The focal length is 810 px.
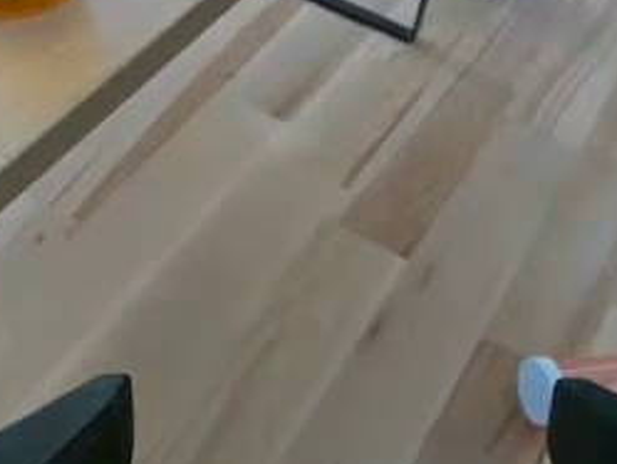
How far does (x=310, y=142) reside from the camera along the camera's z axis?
41.0cm

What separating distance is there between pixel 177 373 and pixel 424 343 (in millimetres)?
105

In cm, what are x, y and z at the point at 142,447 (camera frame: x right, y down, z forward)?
(-6.3, 8.1, 29.7)

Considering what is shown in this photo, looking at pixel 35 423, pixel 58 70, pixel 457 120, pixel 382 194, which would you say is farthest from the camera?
pixel 457 120

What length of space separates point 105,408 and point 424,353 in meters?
0.259

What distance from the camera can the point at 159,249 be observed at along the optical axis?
1.171 feet

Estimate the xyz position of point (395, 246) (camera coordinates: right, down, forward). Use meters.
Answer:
(0.040, 0.007, 0.373)

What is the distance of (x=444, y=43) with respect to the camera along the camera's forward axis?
0.472m

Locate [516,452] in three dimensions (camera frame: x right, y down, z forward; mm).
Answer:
(81, 86, 312)

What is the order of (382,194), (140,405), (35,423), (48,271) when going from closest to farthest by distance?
(35,423)
(140,405)
(48,271)
(382,194)

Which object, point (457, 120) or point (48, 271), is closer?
point (48, 271)

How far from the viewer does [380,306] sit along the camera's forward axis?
35.0 cm

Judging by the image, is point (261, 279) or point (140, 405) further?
point (261, 279)

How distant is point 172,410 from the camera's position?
0.308 metres

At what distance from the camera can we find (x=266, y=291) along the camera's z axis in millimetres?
348

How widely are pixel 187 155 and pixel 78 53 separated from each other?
0.604 feet

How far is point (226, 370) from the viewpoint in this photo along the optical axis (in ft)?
1.055

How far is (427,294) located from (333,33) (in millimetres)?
183

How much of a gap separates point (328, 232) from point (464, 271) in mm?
65

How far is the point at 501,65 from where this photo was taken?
0.466m

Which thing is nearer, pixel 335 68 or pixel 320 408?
pixel 320 408

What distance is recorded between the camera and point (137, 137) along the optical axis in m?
0.400

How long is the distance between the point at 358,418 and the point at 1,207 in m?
0.175
